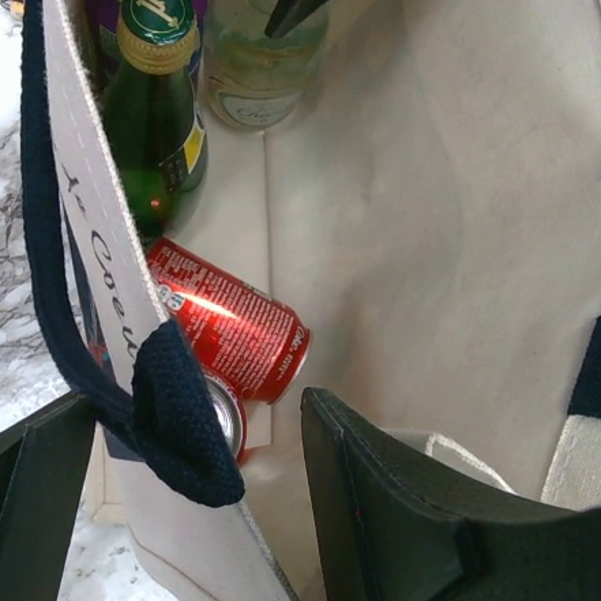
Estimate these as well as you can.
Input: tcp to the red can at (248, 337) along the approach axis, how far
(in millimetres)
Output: 112
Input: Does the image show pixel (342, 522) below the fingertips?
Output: yes
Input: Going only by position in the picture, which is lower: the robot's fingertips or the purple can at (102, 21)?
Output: the robot's fingertips
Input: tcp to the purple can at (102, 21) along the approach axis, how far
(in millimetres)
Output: 200
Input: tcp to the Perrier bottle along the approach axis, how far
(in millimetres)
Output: 140
